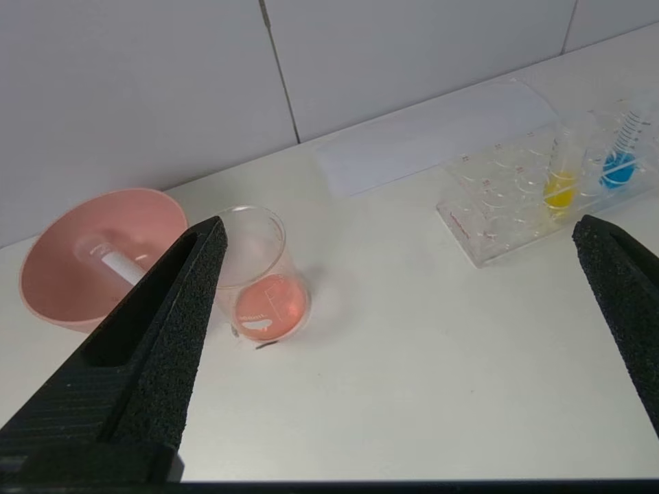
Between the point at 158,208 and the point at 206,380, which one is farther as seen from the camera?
the point at 158,208

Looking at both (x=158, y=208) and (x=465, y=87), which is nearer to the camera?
(x=158, y=208)

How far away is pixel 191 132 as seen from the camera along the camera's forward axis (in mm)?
513

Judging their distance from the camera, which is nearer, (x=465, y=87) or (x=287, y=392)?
(x=287, y=392)

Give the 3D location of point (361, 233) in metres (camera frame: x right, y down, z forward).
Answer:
(0.035, -0.014, 0.475)

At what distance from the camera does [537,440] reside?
1.091 ft

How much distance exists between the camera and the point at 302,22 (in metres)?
0.460

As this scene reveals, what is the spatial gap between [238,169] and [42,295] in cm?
24.6

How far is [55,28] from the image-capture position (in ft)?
1.302

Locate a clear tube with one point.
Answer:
[112, 261]

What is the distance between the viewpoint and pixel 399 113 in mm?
572

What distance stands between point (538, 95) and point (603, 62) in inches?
4.92

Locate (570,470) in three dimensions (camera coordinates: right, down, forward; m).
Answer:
(0.181, 0.168, 0.316)

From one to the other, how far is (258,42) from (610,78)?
460 mm

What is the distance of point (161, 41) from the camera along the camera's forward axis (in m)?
0.432

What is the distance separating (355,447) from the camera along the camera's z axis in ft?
1.162

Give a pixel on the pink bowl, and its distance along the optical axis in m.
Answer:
[63,274], 0.448 m

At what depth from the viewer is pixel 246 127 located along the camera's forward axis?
0.535 m

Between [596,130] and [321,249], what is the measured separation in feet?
1.005
